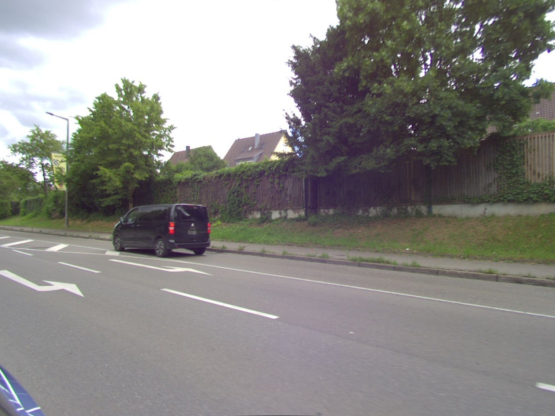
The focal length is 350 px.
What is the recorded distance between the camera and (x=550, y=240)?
1064 cm

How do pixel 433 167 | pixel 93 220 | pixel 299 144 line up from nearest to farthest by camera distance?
pixel 433 167
pixel 299 144
pixel 93 220

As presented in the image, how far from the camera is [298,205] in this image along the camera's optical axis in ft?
60.4

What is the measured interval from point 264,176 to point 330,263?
32.8 ft

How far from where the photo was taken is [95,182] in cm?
2995

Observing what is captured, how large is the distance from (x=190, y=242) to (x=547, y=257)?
34.3ft

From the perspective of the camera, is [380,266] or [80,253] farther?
[80,253]

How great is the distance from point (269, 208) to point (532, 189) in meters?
12.1

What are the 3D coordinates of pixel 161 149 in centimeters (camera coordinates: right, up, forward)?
(-914, 451, 2743)

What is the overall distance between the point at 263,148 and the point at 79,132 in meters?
26.5

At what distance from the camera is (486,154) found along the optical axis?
538 inches

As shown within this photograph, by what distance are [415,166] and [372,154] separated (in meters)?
2.11

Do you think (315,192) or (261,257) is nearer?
(261,257)

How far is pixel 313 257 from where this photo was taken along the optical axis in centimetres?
1167

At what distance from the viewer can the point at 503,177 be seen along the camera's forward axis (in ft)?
43.3

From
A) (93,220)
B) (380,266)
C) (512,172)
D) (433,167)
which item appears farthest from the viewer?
(93,220)

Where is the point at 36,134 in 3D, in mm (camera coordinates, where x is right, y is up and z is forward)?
(-31451, 9335, 45488)

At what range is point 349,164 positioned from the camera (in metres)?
15.3

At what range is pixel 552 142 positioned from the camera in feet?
40.2

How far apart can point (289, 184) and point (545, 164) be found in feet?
36.5

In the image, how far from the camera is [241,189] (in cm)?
2146

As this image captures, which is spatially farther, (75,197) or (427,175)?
(75,197)

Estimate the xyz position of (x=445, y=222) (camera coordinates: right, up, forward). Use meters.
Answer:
(6.71, -0.55, 13.78)
